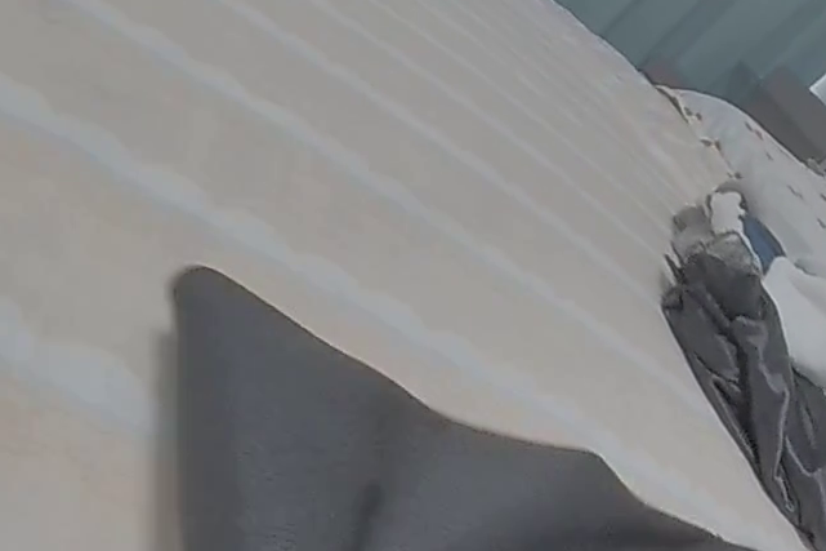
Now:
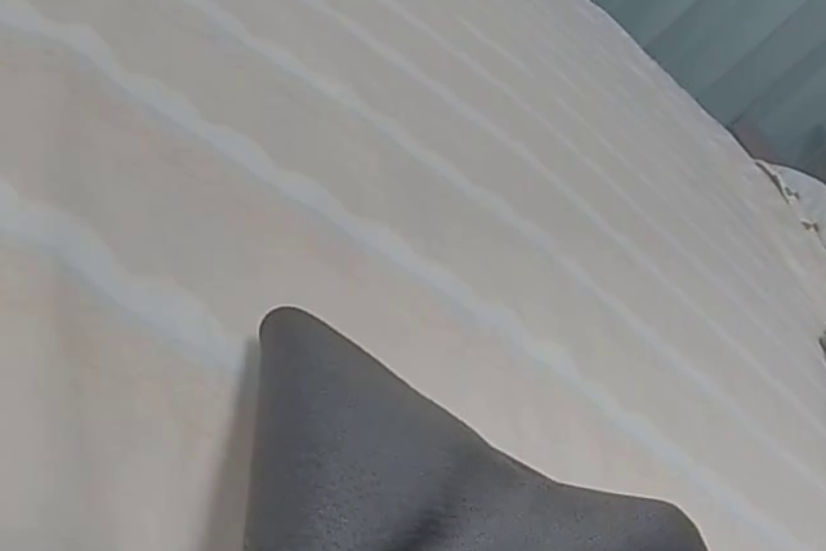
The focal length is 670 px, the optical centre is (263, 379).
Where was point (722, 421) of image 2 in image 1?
[284, 152]
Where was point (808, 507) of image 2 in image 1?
[507, 311]
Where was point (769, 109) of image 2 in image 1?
[682, 45]
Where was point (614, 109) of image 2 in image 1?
out of view
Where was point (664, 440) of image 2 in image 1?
[51, 111]
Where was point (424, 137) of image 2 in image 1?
out of view
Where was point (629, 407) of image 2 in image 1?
out of view
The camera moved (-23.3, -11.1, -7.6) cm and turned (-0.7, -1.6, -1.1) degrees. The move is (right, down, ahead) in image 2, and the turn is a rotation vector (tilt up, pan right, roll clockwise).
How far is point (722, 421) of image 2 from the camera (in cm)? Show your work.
Same point in image 1: (284, 152)
Lens distortion: too large to triangulate
Estimated depth: about 32.1 cm
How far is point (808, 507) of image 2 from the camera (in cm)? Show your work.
Same point in image 1: (507, 311)
Lens distortion: too large to triangulate
Estimated depth: about 34.7 cm
